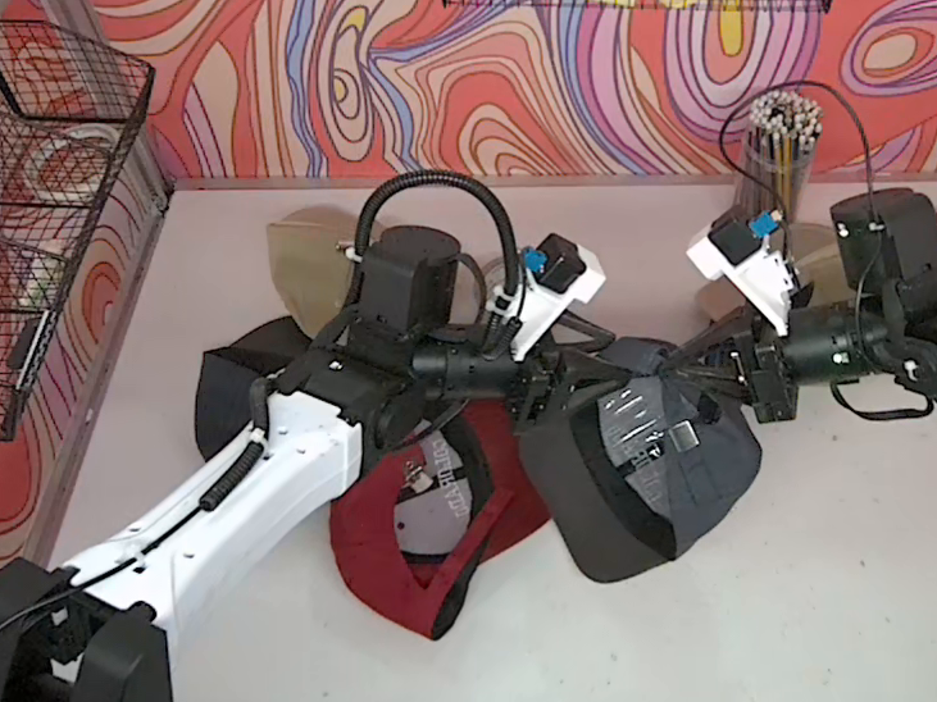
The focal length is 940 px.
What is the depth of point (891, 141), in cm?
124.5
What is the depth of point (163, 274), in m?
1.177
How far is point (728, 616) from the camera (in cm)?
87.9
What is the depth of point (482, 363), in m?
0.692
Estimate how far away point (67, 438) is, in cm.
104.5
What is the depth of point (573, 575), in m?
0.896
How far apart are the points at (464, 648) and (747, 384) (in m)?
0.389
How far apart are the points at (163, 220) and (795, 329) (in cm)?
88.3
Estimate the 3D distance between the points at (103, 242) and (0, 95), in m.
0.297
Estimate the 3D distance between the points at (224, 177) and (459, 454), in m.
0.564
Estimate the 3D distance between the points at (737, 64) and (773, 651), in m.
0.667
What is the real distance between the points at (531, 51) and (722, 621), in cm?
67.0
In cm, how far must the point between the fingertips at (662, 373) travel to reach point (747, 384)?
7.0
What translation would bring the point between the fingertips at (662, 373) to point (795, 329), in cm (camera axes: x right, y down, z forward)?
8.9, -3.8, -6.0
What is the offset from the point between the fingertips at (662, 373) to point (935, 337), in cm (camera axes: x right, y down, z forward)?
15.2, -3.9, -15.6
